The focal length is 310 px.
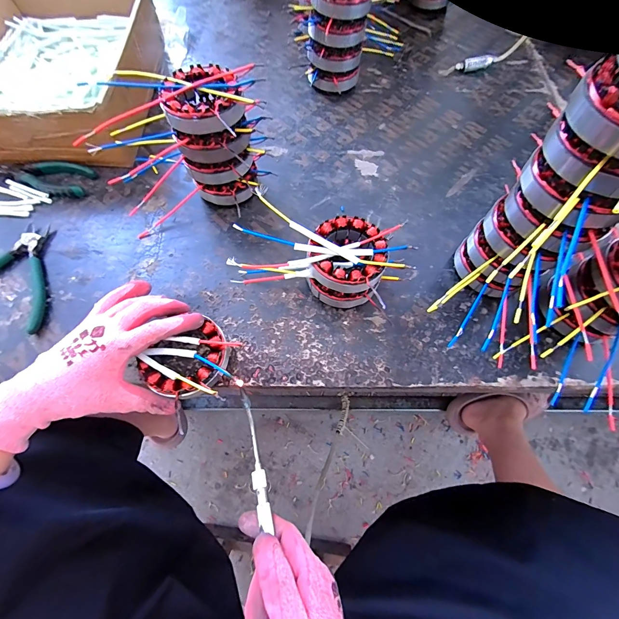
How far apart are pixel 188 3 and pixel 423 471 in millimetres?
1185

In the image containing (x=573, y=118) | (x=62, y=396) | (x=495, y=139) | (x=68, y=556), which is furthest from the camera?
(x=495, y=139)

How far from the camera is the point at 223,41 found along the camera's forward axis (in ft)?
1.923

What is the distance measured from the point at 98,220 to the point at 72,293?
0.360 feet

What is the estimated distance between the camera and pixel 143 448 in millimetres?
809

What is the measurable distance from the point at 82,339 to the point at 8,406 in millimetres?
67

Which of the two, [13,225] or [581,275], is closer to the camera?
[581,275]

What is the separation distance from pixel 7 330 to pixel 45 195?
193 millimetres

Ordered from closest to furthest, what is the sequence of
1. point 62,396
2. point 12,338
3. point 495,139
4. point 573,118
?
point 573,118 → point 62,396 → point 12,338 → point 495,139

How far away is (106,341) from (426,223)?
40.2cm

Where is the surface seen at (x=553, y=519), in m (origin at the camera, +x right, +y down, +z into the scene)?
(0.320, 0.275, 0.403)

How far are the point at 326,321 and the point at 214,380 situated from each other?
0.459 ft

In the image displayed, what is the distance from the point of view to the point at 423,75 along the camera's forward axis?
0.562 meters

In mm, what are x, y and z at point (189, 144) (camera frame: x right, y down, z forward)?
(-133, -182, 340)

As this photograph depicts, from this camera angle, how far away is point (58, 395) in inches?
9.83

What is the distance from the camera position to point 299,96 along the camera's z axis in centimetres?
53.2

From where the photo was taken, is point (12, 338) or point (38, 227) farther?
point (38, 227)

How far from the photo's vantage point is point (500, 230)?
12.01 inches

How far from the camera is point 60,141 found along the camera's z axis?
399 millimetres

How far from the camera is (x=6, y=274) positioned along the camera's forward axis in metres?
0.371

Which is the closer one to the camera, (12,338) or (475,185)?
(12,338)

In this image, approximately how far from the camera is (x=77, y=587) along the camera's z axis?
0.919 feet

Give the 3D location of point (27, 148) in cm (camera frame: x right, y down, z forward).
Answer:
(-37.2, -21.2, 40.5)
